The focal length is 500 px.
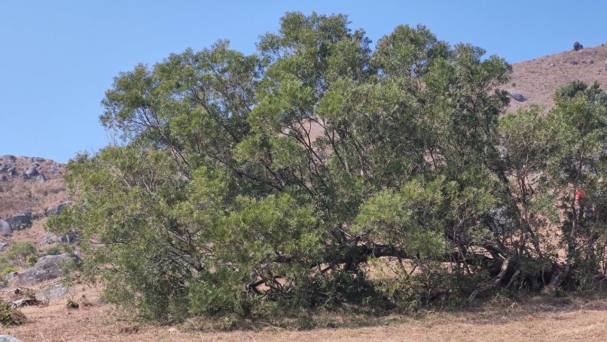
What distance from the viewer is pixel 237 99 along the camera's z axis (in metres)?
18.0

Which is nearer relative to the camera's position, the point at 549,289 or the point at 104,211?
the point at 104,211

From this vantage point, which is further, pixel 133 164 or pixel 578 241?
pixel 578 241

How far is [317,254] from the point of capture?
13.5 metres

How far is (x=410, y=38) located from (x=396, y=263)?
27.8 ft

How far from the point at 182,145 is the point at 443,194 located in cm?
875

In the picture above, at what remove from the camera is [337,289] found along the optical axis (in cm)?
1727

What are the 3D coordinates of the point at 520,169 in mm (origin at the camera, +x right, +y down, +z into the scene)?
(7137, -55, 16578)

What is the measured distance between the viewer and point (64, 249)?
15.2 metres

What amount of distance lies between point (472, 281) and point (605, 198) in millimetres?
5185

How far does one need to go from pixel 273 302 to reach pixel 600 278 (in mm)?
11999

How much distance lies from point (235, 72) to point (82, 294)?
12.4 meters

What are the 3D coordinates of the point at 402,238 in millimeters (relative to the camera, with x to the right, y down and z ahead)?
(2803, 1893, 14219)

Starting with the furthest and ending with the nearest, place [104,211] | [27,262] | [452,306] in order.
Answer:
[27,262] → [452,306] → [104,211]

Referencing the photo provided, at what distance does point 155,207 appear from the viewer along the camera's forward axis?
548 inches

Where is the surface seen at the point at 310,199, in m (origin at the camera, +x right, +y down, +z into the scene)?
(0.22, 0.86, 15.34)

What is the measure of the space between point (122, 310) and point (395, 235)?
29.3ft

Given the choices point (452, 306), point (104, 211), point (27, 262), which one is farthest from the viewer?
point (27, 262)

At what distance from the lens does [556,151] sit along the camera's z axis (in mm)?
16172

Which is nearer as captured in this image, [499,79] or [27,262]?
[499,79]

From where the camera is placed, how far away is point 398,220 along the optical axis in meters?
13.4

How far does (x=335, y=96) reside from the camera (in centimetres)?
1444

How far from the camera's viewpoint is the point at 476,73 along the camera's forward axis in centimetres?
1689
